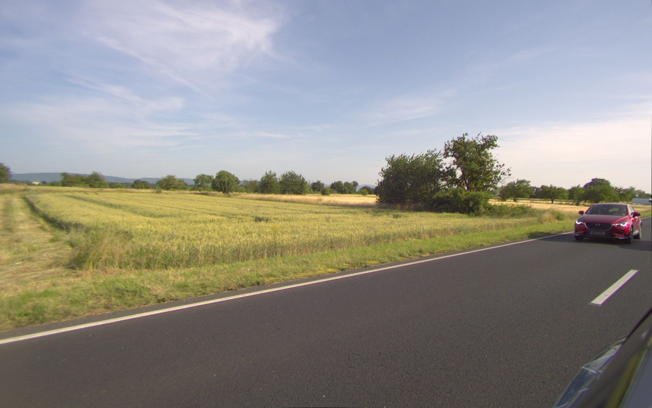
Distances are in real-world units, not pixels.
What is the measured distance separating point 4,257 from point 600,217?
65.7 ft

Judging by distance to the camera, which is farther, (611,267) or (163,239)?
(163,239)

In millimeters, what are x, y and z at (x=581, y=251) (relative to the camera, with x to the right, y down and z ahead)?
(7784, 1483, 10104)

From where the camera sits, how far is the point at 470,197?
35.1 m

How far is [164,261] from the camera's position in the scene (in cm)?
873

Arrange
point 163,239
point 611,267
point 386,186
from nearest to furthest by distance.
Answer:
point 611,267
point 163,239
point 386,186

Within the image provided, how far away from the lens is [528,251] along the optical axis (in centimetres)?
1018

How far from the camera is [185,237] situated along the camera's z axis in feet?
31.1

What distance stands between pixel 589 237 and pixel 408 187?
97.9ft

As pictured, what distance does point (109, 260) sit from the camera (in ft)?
26.8

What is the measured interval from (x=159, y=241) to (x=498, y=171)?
1279 inches

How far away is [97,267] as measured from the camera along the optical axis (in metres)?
8.02

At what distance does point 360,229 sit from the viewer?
50.4ft

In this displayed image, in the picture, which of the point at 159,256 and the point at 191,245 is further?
the point at 191,245

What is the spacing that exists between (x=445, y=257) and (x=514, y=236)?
21.7ft

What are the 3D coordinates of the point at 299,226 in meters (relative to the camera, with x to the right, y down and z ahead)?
(-1.00, 1.16, 15.37)

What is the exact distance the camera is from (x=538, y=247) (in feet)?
36.3

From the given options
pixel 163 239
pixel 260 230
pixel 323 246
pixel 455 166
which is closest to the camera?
pixel 163 239

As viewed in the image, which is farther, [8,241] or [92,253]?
[8,241]

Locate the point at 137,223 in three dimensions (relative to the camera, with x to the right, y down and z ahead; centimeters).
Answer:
(-814, 100, 1491)

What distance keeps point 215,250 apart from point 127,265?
2350mm

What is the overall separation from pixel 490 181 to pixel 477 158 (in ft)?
8.58

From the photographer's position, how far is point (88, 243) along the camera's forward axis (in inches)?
366
